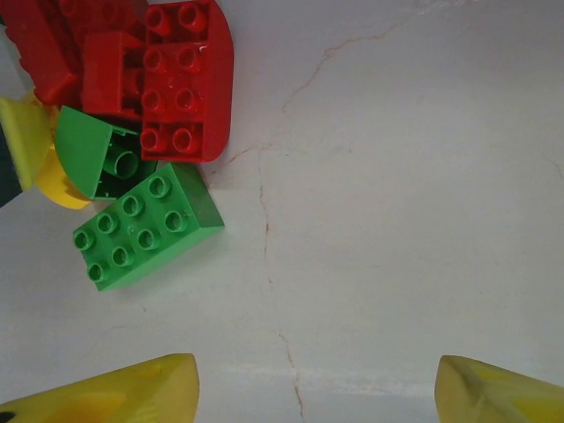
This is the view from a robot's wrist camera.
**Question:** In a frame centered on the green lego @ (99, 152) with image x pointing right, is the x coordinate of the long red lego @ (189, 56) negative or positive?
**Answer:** positive

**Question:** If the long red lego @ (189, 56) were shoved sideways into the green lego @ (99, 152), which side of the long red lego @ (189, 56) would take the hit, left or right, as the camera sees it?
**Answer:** left

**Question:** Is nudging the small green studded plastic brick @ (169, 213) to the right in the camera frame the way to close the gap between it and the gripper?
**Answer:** yes

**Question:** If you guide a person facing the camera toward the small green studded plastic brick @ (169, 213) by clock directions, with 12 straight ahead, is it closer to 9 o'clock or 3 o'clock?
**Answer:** 3 o'clock

